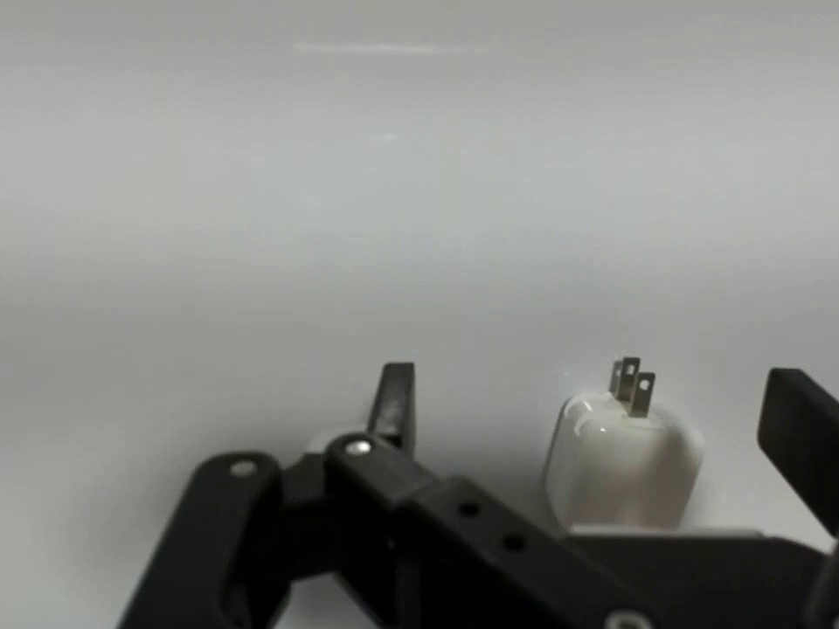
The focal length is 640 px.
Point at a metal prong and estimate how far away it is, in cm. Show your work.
Pixel: (643, 387)
Edge pixels: (637, 416), (646, 372)
Apparent size = √((646 - 637)² + (416 - 372)²) = 45 px
Real size ≈ 1.7 cm
Distance from the camera = focal length · real size / apparent size = 640 · 1.7 / 45 = 24.2 cm
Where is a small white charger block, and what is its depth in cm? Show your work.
Pixel: (624, 451)
Edge pixels: (554, 514), (679, 418)
Apparent size = √((679 - 554)² + (514 - 418)²) = 158 px
Real size ≈ 6.0 cm
Distance from the camera = focal length · real size / apparent size = 640 · 6.0 / 158 = 24.3 cm
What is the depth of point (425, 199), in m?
0.208
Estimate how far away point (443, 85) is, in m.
0.198
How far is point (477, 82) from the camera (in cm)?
19.9
